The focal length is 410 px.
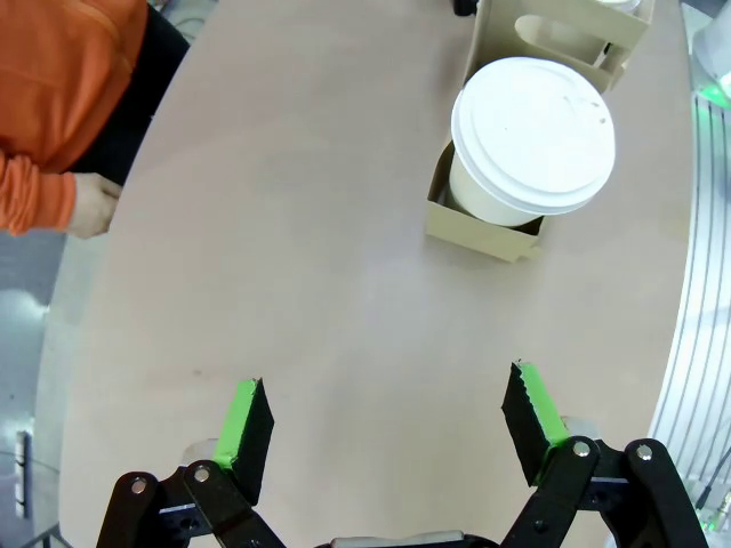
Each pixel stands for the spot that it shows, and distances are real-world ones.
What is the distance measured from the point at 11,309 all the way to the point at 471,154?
7.528 ft

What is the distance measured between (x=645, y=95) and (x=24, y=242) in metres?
2.376

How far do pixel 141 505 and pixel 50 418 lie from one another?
2.030m

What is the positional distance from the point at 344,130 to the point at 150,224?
0.231m

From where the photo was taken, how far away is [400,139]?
0.382 m

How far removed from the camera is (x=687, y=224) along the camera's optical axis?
1.082ft

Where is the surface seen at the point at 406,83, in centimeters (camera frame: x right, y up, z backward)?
(4.2, 20.0, -38.9)

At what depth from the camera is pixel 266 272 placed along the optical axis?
1.252ft

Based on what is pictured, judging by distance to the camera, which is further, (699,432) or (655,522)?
(699,432)

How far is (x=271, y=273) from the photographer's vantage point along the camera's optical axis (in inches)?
15.00

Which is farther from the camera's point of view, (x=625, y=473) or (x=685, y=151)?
(x=685, y=151)

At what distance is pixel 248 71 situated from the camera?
1.374 ft

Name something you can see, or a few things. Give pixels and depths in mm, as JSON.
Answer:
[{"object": "shorter cup", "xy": [532, 136], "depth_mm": 178}]

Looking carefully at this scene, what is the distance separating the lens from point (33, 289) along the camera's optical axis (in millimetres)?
1533

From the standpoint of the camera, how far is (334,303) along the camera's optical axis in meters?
0.369

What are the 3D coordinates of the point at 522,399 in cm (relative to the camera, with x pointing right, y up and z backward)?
(4.7, -3.6, -11.4)

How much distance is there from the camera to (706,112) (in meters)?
0.475

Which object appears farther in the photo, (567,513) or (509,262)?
(509,262)
